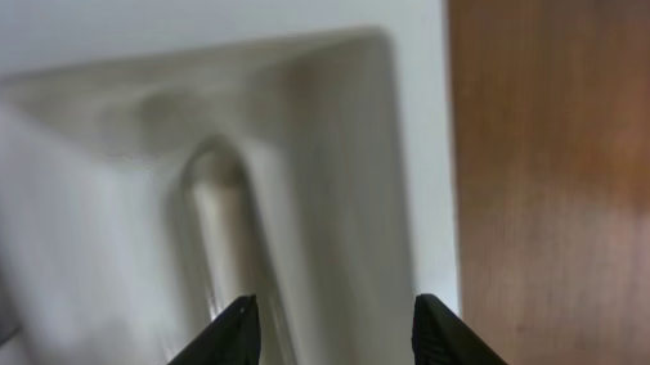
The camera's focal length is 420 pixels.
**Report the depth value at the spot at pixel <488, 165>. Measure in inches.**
7.3

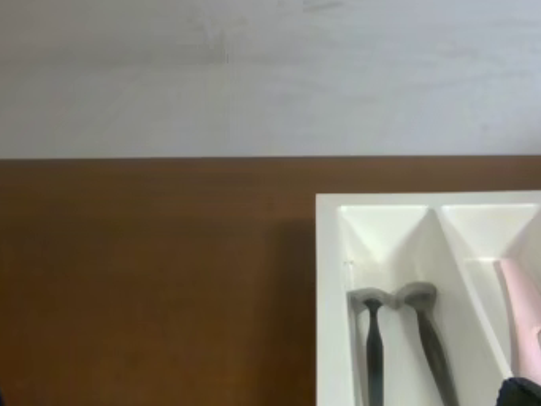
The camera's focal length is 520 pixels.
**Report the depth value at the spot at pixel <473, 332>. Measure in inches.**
11.6

